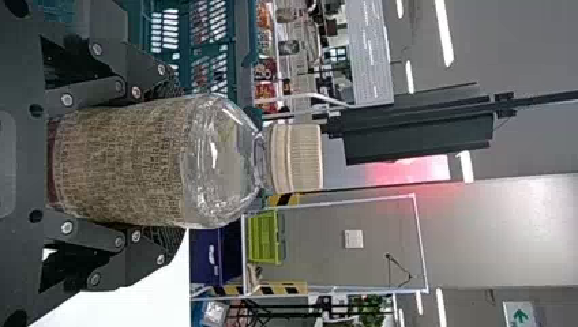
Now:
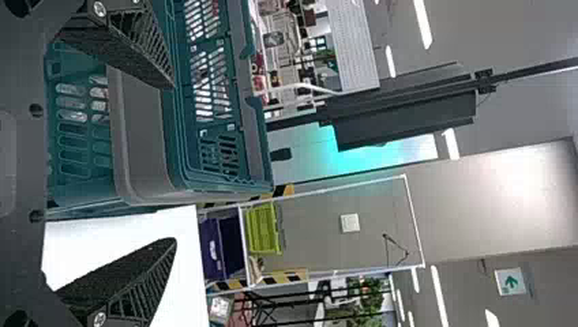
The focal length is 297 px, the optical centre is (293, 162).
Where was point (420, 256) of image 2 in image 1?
[424, 281]
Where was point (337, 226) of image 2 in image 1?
[340, 242]
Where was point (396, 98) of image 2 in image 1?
[409, 116]
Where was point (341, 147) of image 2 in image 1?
[350, 161]
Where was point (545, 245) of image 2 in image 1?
[561, 283]
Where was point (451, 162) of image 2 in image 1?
[464, 185]
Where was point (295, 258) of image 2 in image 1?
[294, 270]
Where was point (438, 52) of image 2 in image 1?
[459, 71]
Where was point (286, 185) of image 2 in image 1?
[292, 195]
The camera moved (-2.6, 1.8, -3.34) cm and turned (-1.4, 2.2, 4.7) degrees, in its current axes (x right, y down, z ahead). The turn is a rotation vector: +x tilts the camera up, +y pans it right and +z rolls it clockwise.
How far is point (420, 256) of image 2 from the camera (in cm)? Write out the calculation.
Match in image 1: (424, 281)
Lens distortion: small
Corrected for the turn = (424, 281) rotated by (1.4, -2.2, -4.7) degrees = (418, 260)
Disparity in y = 260 − 256 = 4 px, too small to triangulate
Estimated depth ≈ 196.4 cm
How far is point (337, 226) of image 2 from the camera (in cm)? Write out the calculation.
Match in image 1: (340, 242)
Lens distortion: small
Corrected for the turn = (340, 242) rotated by (1.4, -2.2, -4.7) degrees = (334, 230)
Disparity in y = 230 − 226 = 4 px, too small to triangulate
Estimated depth ≈ 217.2 cm
